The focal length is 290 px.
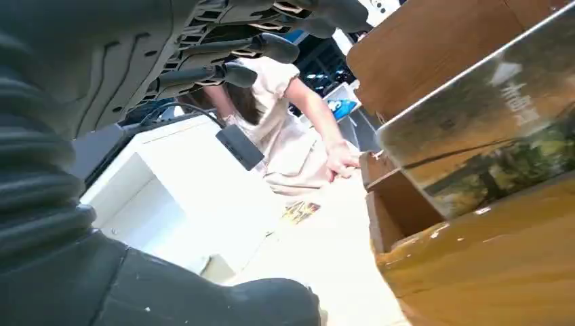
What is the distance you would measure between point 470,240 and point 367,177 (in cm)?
4.9

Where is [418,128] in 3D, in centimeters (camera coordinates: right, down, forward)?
(2.6, -0.8, 6.2)

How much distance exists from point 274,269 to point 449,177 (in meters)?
0.303

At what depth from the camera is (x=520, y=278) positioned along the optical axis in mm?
72

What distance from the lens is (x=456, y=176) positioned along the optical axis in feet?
0.226

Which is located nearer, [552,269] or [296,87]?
[552,269]

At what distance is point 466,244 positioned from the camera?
74 mm

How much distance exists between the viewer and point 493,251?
0.071 meters

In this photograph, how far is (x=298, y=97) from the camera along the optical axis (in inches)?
29.33

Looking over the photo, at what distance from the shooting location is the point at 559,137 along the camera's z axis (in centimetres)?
6.0

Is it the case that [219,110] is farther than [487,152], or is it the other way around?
[219,110]

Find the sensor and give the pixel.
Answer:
[238, 147]

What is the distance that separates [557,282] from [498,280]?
12 millimetres

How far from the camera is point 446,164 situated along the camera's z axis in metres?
0.067

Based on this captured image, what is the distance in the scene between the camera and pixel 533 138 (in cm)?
6.1

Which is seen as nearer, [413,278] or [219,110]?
[413,278]

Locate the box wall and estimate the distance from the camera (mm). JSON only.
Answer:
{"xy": [474, 156], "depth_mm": 65}

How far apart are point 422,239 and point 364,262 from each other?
0.508ft

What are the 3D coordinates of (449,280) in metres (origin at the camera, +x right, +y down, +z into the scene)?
(0.042, 0.030, 0.079)
